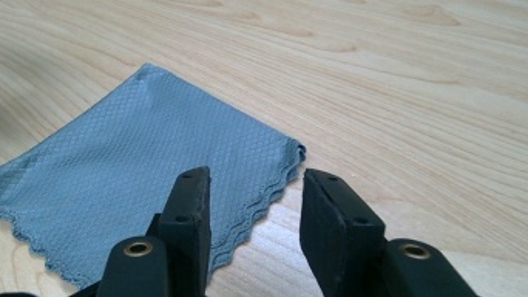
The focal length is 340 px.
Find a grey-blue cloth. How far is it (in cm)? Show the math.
Location: (79, 192)
Endpoints: (47, 260), (251, 118)
Size in pixels = sqrt((251 - 47)^2 + (260 - 118)^2) = 249 px
Real size ≈ 12.4 cm
Depth = focal length * real size / size in pixels = 340 * 12.4 / 249 = 16.9 cm
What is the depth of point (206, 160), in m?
0.179
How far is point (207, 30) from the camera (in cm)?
25.3
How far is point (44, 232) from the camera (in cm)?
16.2
